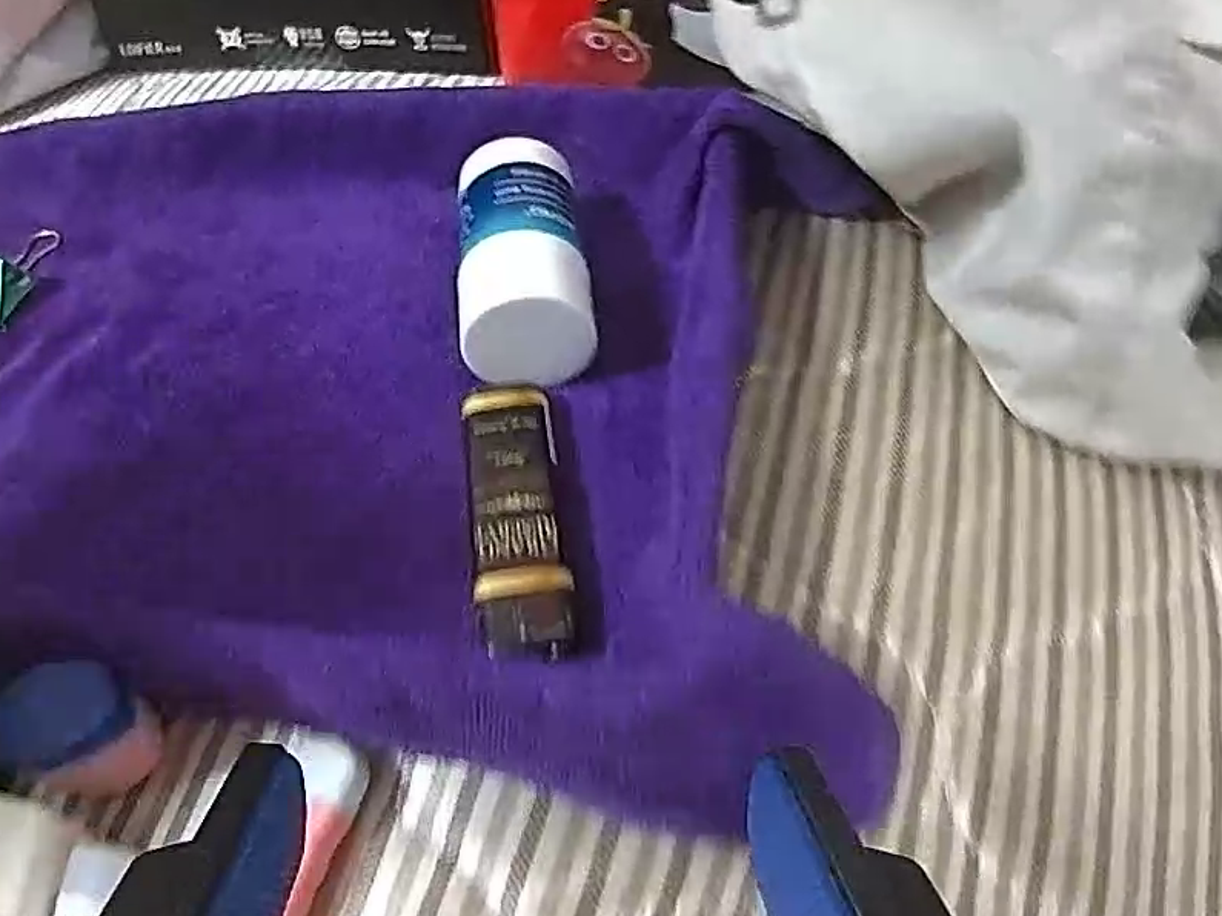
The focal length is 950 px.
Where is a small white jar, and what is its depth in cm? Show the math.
Location: (521, 278)
Opposite edges: (459, 264), (585, 259)
Span in the image = √((585 − 459)² + (264 − 259)²) = 126 px
Physical span ≈ 3.4 cm
Distance from the camera = focal length × physical span ÷ span in the image = 950 × 3.4 ÷ 126 = 25.6 cm
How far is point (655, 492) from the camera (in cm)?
23.0
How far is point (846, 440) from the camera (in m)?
0.246
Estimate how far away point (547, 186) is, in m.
0.261
